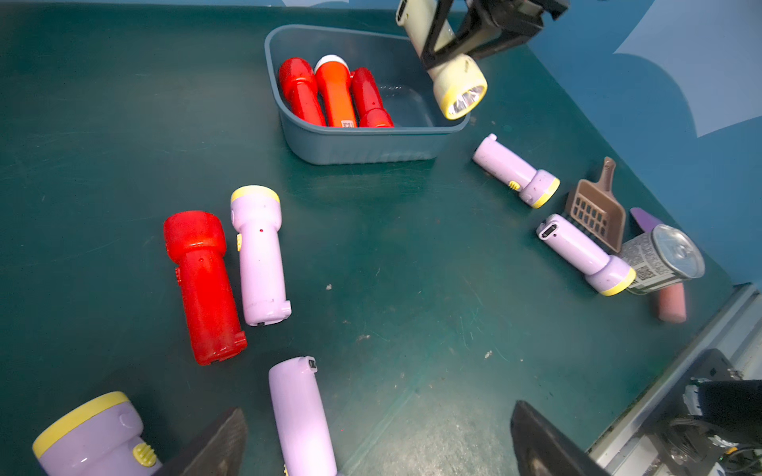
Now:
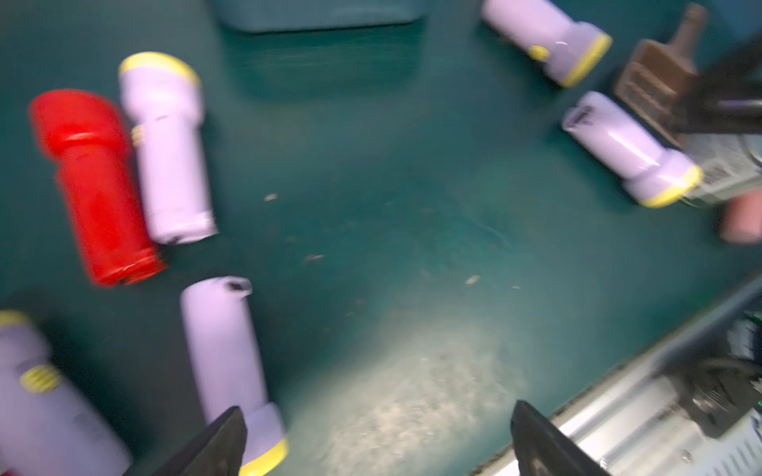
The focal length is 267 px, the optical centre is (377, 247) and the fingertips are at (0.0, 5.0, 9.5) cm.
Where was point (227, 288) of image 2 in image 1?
[306, 367]
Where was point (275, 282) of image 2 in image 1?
[334, 359]
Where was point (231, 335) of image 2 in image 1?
[309, 410]
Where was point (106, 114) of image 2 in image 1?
[217, 227]
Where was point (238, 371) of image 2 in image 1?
[318, 442]
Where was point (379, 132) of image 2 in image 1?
[408, 237]
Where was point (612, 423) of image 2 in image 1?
out of view
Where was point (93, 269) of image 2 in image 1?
[198, 352]
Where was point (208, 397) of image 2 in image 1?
[293, 469]
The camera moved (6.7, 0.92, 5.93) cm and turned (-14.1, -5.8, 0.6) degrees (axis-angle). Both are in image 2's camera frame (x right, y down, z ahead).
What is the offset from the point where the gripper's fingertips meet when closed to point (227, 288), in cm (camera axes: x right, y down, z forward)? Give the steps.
In image 1: (306, 367)
Lens distortion: small
Corrected for the turn = (306, 367) rotated by (14.1, 5.8, -0.6) degrees = (339, 293)
Disparity in x = 339 - 227 = 112 px
Pixels from centre = 339 - 377 = -38 px
Depth = (focal length · move right - pixels from centre · move ahead) / disparity = (267 · 6.7 - (-38) · 5.93) / 112 = (1788.9 - (-225.34)) / 112 = 2014.24 / 112 = 18.0 cm
Right of the camera ≈ -10.1 cm
Down from the camera ≈ 2.6 cm
From the fingertips = (right, down, depth) - fingertips = (-10.1, 2.6, 18.0) - (0.0, 5.0, 9.5) = (-10.1, -2.4, 8.5) cm
Between the fingers? no
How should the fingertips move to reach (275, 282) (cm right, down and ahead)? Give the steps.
In image 1: (334, 359)
Lens distortion: small
Corrected for the turn = (334, 359) rotated by (14.1, 5.8, -0.6) degrees = (364, 287)
Disparity in x = 364 - 275 = 89 px
Pixels from centre = 364 - 377 = -13 px
Depth = (focal length · move right - pixels from centre · move ahead) / disparity = (267 · 6.7 - (-13) · 5.93) / 89 = (1788.9 - (-77.09)) / 89 = 1865.99 / 89 = 21.0 cm
Right of the camera ≈ -8.0 cm
Down from the camera ≈ 2.6 cm
From the fingertips = (right, down, depth) - fingertips = (-8.0, 2.6, 21.0) - (0.0, 5.0, 9.5) = (-8.0, -2.4, 11.5) cm
Between the fingers? no
